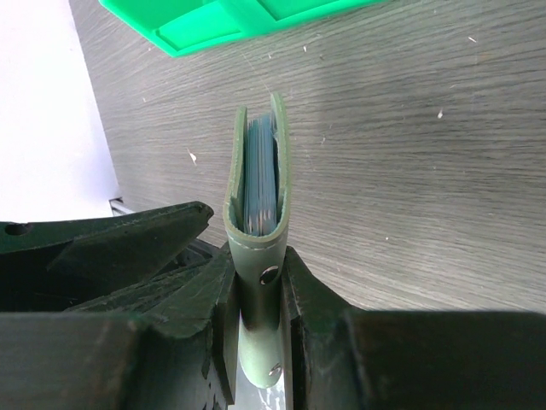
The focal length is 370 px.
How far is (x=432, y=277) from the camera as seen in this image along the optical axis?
20.2 cm

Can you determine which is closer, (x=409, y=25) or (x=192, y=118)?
(x=409, y=25)

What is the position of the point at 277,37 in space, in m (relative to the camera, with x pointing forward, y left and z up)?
(0.241, -0.003, 0.109)

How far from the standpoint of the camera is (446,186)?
0.181 m

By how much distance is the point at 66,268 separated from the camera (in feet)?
0.507

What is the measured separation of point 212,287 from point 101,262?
8.7 cm

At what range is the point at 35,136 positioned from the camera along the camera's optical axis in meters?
0.626

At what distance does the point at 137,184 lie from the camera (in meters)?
0.564

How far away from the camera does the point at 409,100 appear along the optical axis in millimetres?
183

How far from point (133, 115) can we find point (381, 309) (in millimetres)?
404

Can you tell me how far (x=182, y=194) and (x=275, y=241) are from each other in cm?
35.9

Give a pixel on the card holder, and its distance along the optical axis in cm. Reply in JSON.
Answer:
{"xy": [256, 256], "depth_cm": 10.0}

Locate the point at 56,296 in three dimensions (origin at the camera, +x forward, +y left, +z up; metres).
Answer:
(0.161, 0.096, -0.041)

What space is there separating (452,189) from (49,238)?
0.596ft

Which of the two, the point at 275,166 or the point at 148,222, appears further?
the point at 148,222

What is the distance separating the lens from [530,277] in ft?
0.532

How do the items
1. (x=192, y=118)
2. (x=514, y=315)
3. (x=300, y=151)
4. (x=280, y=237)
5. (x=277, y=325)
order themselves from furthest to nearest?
(x=192, y=118)
(x=300, y=151)
(x=277, y=325)
(x=280, y=237)
(x=514, y=315)

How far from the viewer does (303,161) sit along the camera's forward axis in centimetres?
25.6
